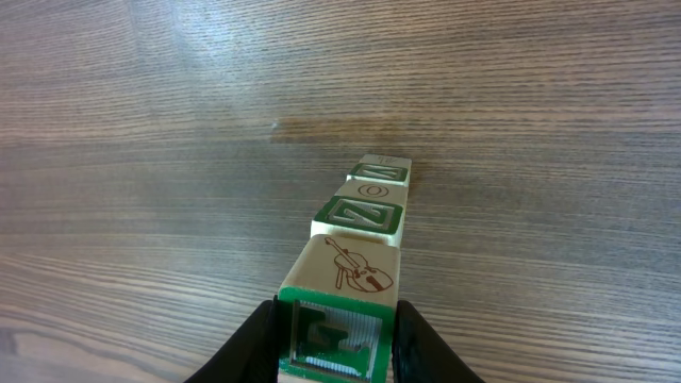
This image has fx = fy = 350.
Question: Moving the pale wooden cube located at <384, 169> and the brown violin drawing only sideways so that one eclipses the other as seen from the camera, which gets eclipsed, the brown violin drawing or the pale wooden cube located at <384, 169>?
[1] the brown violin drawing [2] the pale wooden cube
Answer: 2

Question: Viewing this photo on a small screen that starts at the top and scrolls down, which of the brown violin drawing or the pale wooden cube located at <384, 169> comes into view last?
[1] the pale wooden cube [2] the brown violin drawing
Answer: 2

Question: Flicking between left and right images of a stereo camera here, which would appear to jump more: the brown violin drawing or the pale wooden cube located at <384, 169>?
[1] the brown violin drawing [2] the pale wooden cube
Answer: 1

